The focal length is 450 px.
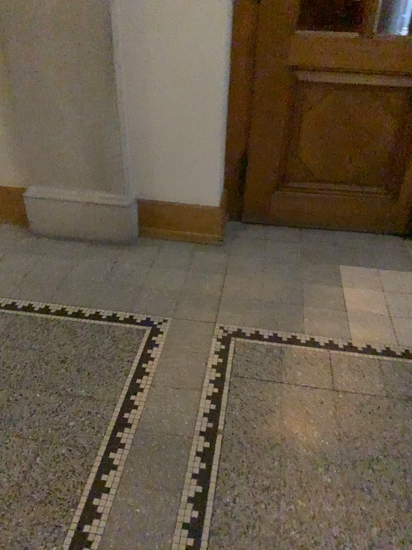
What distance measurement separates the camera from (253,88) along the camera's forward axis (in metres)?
2.41

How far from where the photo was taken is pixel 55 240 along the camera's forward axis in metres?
2.64

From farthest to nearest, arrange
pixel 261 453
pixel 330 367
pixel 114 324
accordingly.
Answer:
1. pixel 114 324
2. pixel 330 367
3. pixel 261 453

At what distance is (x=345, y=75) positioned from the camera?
7.61ft

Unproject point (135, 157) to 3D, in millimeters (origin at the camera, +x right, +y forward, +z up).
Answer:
(-379, 2459, 607)

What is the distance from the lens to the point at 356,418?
65.1 inches

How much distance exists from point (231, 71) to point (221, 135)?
0.33 metres

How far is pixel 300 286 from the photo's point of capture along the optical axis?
2.34 m

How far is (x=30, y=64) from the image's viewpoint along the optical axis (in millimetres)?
2158

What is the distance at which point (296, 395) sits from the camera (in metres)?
1.74

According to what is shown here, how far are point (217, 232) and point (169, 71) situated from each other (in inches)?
35.0

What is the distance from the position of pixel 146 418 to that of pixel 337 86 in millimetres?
1882

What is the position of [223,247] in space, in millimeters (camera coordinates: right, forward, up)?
(105, 2641, 128)

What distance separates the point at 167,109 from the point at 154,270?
826mm

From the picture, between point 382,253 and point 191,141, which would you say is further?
point 382,253

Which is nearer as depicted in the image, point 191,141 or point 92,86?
point 92,86

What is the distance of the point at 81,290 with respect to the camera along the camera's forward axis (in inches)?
89.0

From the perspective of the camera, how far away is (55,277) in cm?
235

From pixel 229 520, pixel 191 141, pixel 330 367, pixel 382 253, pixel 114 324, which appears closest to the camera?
pixel 229 520

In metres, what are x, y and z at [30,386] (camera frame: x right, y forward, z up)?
(-0.67, 1.74, -0.45)

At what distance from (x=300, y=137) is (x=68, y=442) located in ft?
6.32

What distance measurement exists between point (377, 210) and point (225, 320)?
49.2 inches
